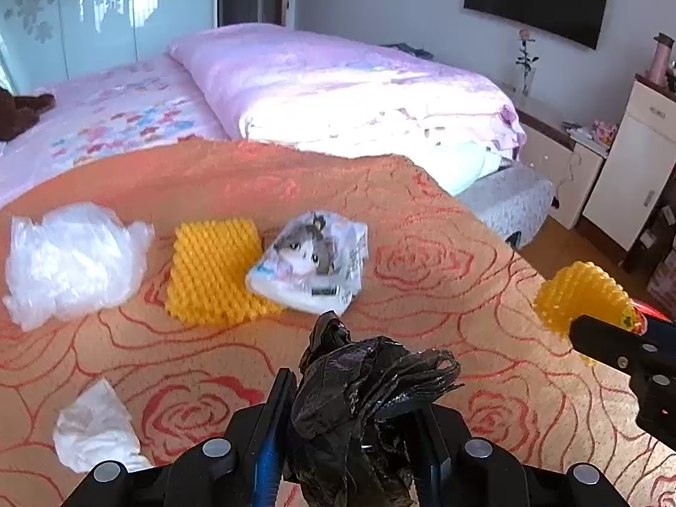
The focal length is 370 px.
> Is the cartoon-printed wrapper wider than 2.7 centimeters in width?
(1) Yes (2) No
1
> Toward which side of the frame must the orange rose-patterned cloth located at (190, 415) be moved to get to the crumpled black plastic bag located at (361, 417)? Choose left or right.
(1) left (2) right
2
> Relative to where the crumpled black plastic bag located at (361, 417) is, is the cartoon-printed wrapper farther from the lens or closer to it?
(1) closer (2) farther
2
